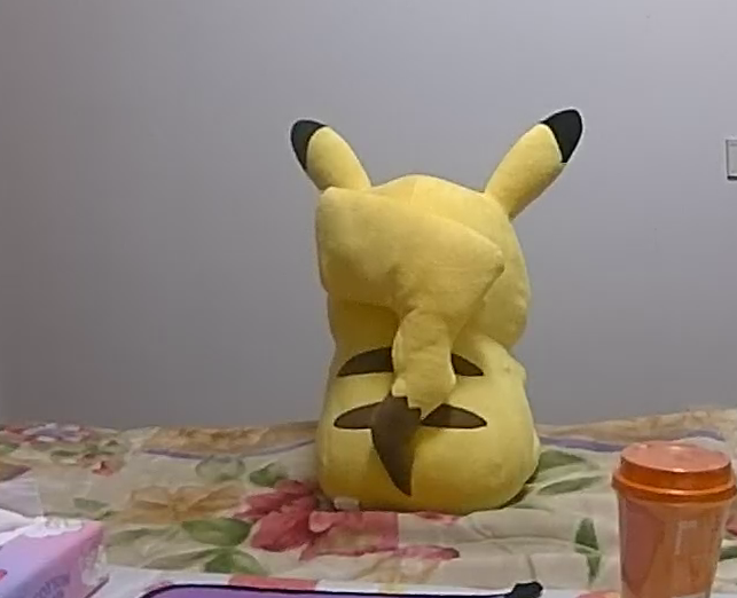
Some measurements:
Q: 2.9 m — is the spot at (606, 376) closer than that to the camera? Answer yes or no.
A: yes
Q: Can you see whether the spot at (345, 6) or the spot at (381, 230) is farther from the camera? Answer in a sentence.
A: It's the spot at (345, 6).
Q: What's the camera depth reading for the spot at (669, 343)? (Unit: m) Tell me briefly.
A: About 1.80 m.
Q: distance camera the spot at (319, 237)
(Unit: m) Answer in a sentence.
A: It's about 0.89 m away.
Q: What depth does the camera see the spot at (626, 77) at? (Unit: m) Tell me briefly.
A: 1.77 m.
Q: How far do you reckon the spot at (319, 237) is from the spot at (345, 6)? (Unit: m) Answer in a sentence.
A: That's roughly 1.15 m.
